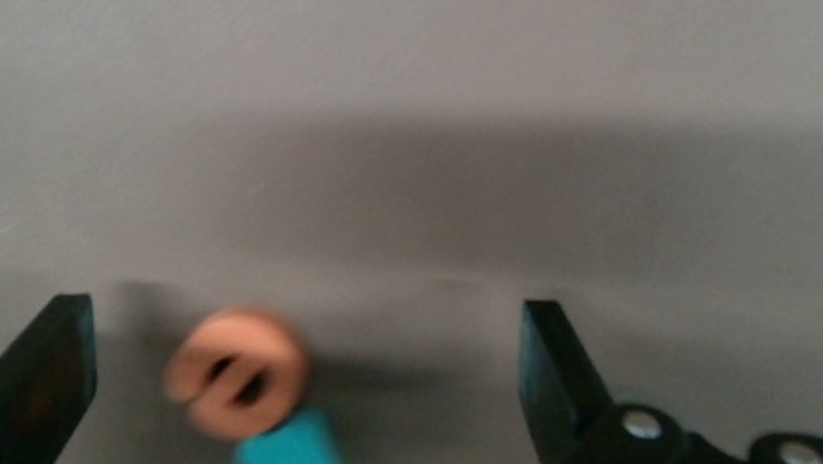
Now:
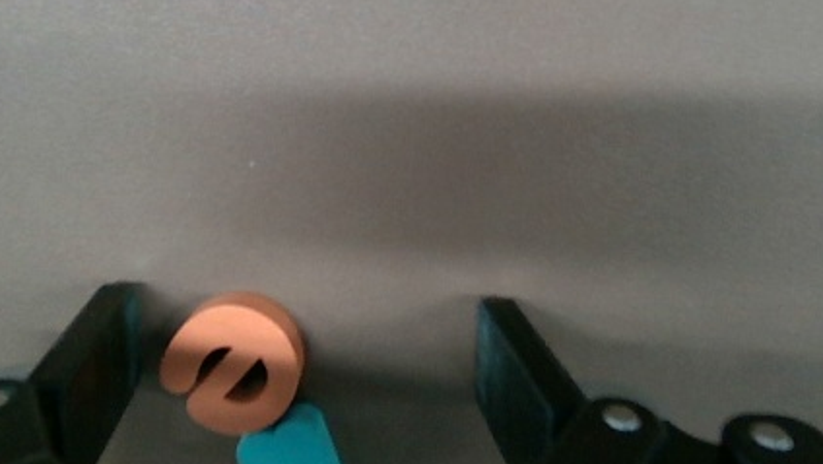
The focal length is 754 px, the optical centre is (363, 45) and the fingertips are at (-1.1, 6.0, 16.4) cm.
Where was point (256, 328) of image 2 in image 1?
[260, 339]
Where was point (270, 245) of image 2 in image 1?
[273, 262]
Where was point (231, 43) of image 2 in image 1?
[237, 76]
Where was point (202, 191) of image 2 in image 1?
[209, 212]
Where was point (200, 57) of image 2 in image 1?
[209, 89]
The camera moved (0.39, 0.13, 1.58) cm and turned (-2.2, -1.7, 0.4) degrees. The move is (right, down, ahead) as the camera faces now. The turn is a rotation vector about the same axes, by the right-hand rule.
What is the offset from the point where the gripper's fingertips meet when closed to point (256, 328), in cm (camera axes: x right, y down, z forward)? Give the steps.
In image 1: (260, 339)
Lens distortion: small
Corrected for the turn = (260, 339) rotated by (2.2, 1.7, -0.4) degrees = (286, 306)
Disparity in x = 286 - 256 = 30 px
Pixels from centre = 286 - 363 = -77 px
Depth = (focal length · move right - pixels from centre · move ahead) / disparity = (754 · 0.39 - (-77) · 1.58) / 30 = (294.06 - (-121.66)) / 30 = 415.72 / 30 = 13.9 cm
Right of the camera = (x - centre x) · depth / focal length = (256 - 363) · 13.9 / 754 = -2.0 cm
Down from the camera = (y - centre y) · depth / focal length = (328 - 45) · 13.9 / 754 = 5.2 cm
From the fingertips = (right, down, depth) - fingertips = (-2.0, 5.2, 13.9) - (-1.1, 6.0, 16.4) = (-0.9, -0.8, -2.5) cm
Between the fingers? maybe
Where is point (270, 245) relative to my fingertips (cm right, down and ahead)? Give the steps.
In image 1: (273, 262)
Lens distortion: small
Corrected for the turn = (273, 262) rotated by (2.2, 1.7, -0.4) degrees = (298, 231)
Disparity in x = 298 - 270 = 28 px
Pixels from centre = 298 - 363 = -65 px
Depth = (focal length · move right - pixels from centre · move ahead) / disparity = (754 · 0.39 - (-65) · 1.58) / 28 = (294.06 - (-102.7)) / 28 = 396.76 / 28 = 14.2 cm
Right of the camera = (x - centre x) · depth / focal length = (270 - 363) · 14.2 / 754 = -1.8 cm
Down from the camera = (y - centre y) · depth / focal length = (245 - 45) · 14.2 / 754 = 3.8 cm
From the fingertips = (right, down, depth) - fingertips = (-1.8, 3.8, 14.2) - (-1.1, 6.0, 16.4) = (-0.7, -2.2, -2.2) cm
Between the fingers? no
